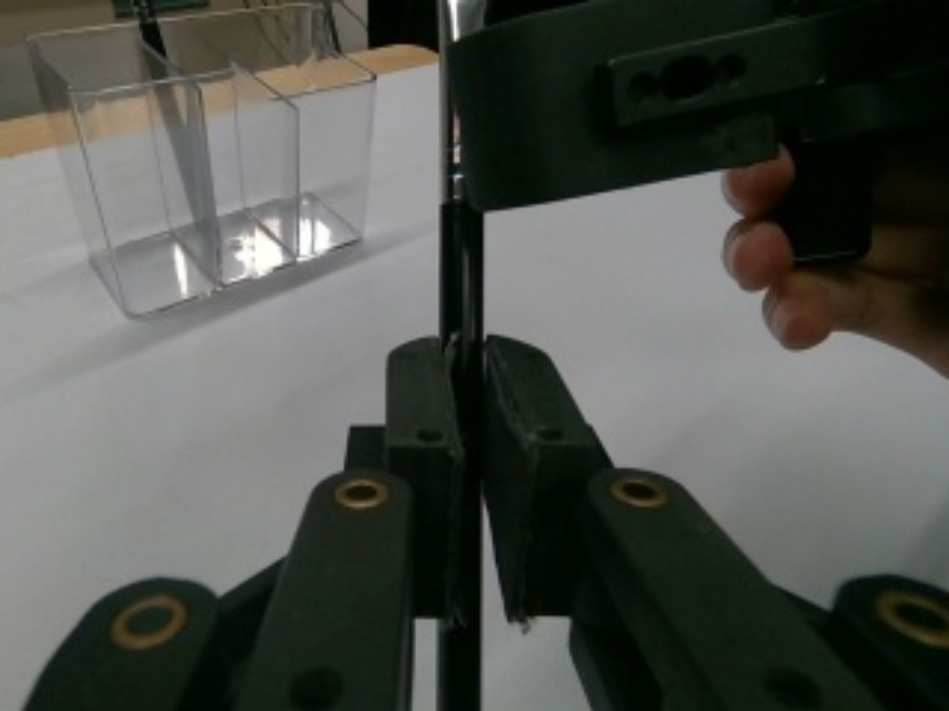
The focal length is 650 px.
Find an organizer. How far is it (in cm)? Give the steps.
Pixel: (215, 131)
Opposite edges: (70, 181), (371, 91)
Span in the image = √((371 − 70)² + (181 − 91)²) = 314 px
Physical span ≈ 13.1 cm
Depth = focal length × physical span ÷ span in the image = 650 × 13.1 ÷ 314 = 27.1 cm
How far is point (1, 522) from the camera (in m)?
0.209
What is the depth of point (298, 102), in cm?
26.4
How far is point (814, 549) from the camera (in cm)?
22.9
